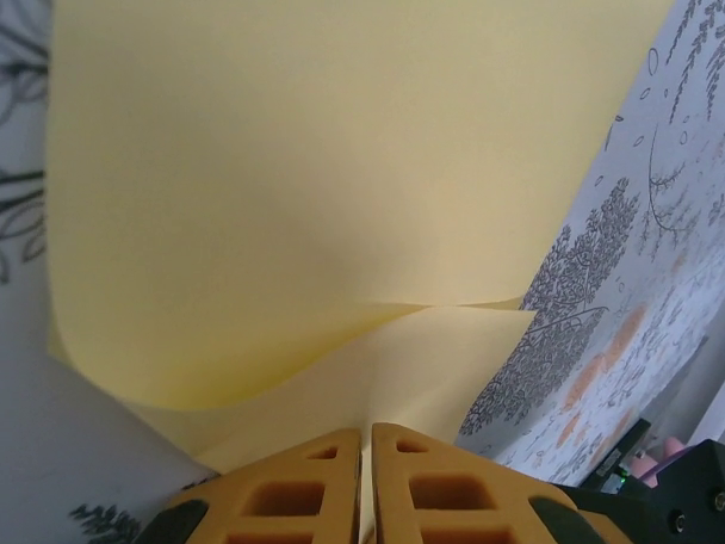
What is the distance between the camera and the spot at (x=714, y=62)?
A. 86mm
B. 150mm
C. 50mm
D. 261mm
B
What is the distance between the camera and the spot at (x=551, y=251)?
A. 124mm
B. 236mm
A
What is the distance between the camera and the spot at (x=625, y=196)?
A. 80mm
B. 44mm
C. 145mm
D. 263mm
C
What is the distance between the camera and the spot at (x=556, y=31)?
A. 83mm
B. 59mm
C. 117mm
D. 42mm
A
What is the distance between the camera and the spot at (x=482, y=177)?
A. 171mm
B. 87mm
B
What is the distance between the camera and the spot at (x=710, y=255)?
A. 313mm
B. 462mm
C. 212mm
A
